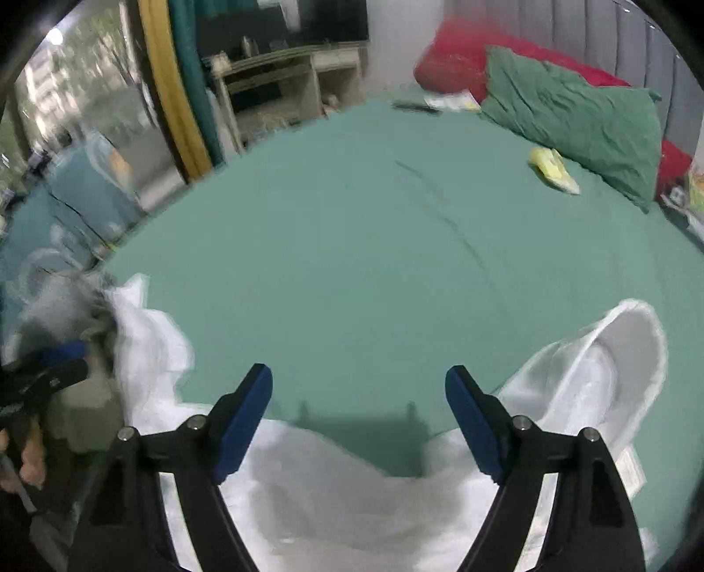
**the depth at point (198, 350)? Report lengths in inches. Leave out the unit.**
8.9

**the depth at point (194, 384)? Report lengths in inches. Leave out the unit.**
8.1

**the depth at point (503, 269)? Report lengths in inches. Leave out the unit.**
10.0

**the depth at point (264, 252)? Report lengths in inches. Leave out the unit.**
11.8

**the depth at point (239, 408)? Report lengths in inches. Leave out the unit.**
3.2

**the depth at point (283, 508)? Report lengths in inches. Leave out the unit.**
5.5

